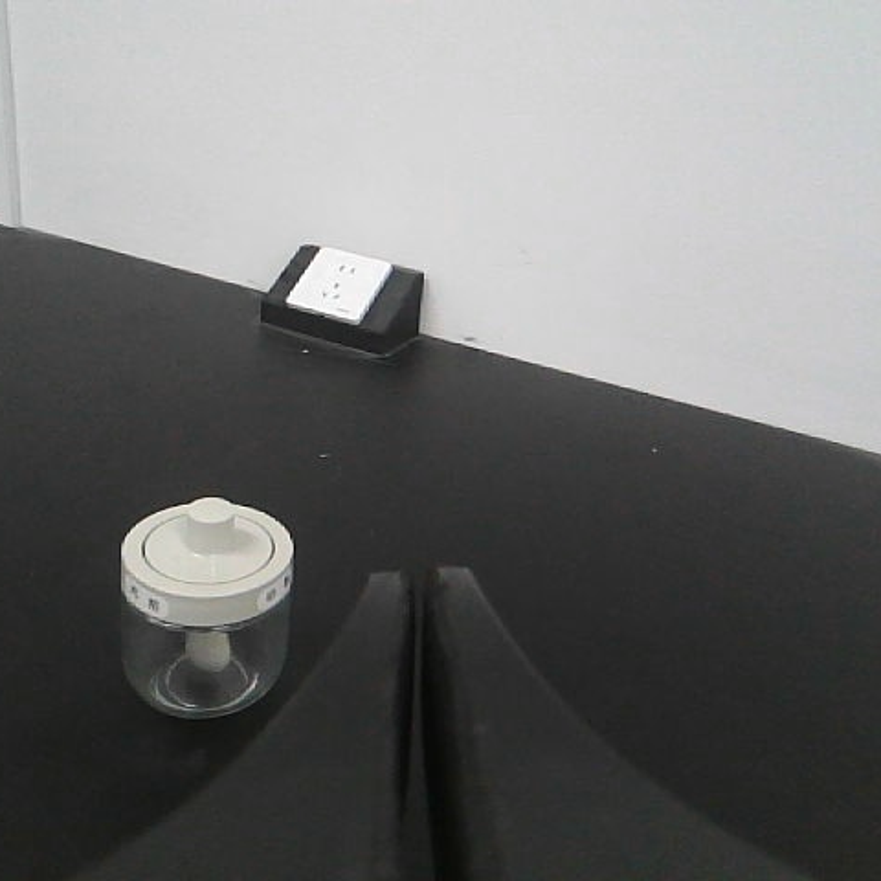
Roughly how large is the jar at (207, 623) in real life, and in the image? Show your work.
Actual size ≈ 10.5 cm
Opposite edges: (207, 498), (207, 716)
Apparent size = 716 − 498 = 218 px
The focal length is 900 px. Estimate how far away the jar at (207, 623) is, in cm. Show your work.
Depth = focal length × actual size ÷ apparent size = 900 × 10.5 ÷ 218 = 43.3 cm
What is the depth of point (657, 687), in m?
0.504
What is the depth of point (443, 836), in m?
0.100
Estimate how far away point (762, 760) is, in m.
0.463
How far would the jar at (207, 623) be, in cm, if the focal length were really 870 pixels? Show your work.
Depth = focal length × actual size ÷ apparent size = 870 × 10.5 ÷ 218 = 41.9 cm
